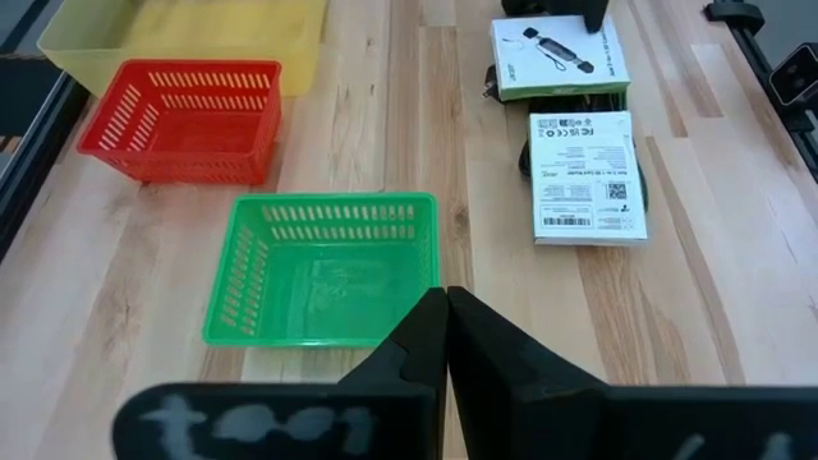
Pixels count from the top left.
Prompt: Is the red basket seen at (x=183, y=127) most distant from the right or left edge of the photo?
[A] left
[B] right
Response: B

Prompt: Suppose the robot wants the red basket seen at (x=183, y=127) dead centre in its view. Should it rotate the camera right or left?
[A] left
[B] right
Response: A

